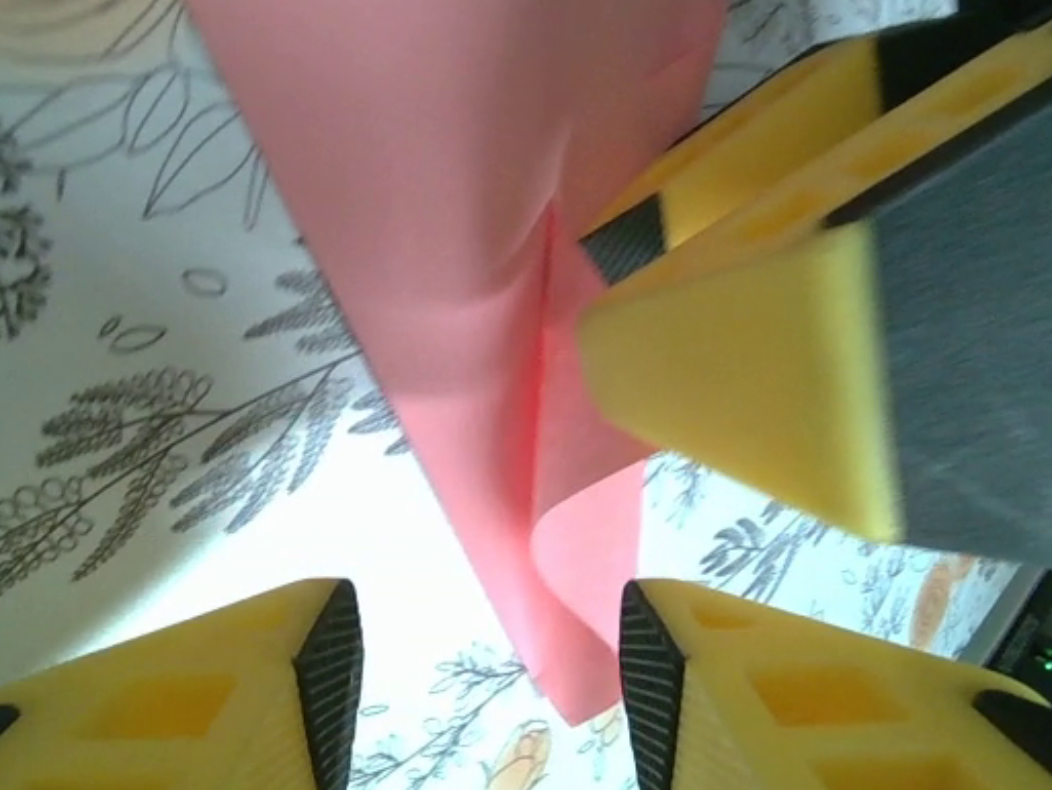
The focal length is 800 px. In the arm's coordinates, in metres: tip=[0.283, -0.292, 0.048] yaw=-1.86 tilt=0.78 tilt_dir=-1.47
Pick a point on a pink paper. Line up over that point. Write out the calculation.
Pink paper: at (460, 23)
Where the gripper would land: (345, 527)
Offset right in the image ~ 0.022 m
Offset up in the image ~ 0.073 m
Image right, in the arm's axes = (cos(yaw), sin(yaw)) = (cos(-1.86), sin(-1.86)) = (-0.285, -0.958)
Image up, in the arm's axes = (-sin(yaw), cos(yaw)) = (0.958, -0.285)
Move = offset right * image right + offset up * image up = 0.022 * (-0.285, -0.958) + 0.073 * (0.958, -0.285) = (0.064, -0.042) m
New position = tip + move = (0.283, -0.292) + (0.064, -0.042) = (0.347, -0.334) m
Length of the move = sqrt(0.064**2 + (-0.042)**2) = 0.077 m
Lined up to begin with (within 0.02 m)? 0.077 >= 0.02, so no
